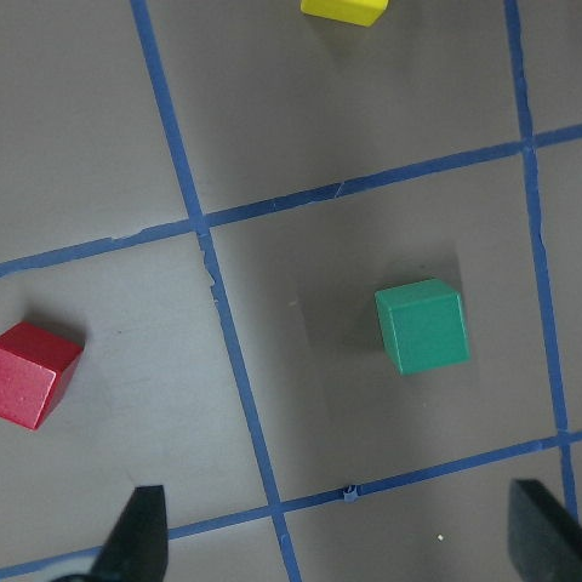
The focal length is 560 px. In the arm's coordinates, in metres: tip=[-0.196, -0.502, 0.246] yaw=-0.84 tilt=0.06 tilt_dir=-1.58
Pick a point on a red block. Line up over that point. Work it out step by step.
Red block: at (28, 364)
Going straight down, the gripper lands at: (293, 316)
Offset right in the picture ≈ -0.177 m
Offset up in the picture ≈ -0.018 m
Picture right, in the arm's axes = (cos(yaw), sin(yaw)) = (cos(-0.84), sin(-0.84)) = (0.667, -0.745)
Picture up, in the arm's axes = (-sin(yaw), cos(yaw)) = (0.745, 0.667)
Move = offset right * picture right + offset up * picture up = -0.177 * (0.667, -0.745) + (-0.018) * (0.745, 0.667) = (-0.131, 0.120) m
Target = tip + move = (-0.196, -0.502) + (-0.131, 0.120) = (-0.327, -0.382) m
Length of the move = sqrt((-0.131)^2 + 0.120^2) = 0.178 m
Lined up already (within 0.02 m)? 0.178 >= 0.02, so no
